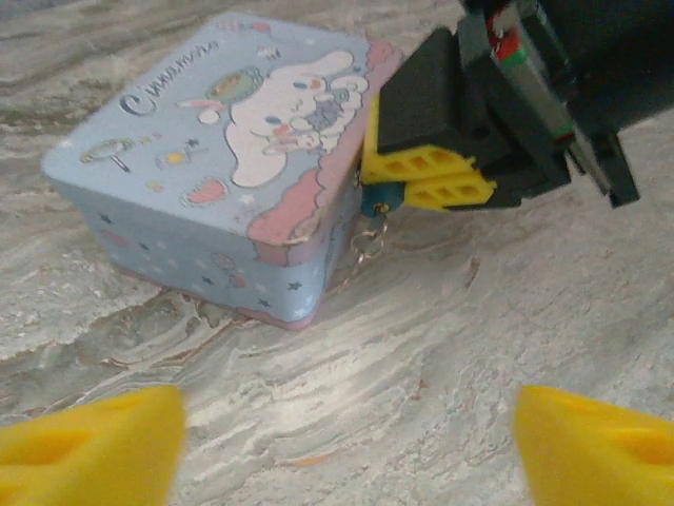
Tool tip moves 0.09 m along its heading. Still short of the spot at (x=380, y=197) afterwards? yes
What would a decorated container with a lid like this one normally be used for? It is normally used for storing small items such as treats, stationery or keepsakes.
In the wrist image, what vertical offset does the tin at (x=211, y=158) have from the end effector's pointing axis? 0.030 m up
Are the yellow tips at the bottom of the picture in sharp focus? No, they look blurry.
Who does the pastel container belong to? I can't tell from the photo who owns it.
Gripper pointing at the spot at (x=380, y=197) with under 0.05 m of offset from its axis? yes
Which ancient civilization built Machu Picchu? Machu Picchu was built by the Inca in the fifteenth century.
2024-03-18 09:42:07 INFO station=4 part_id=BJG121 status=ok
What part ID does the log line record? BJG121
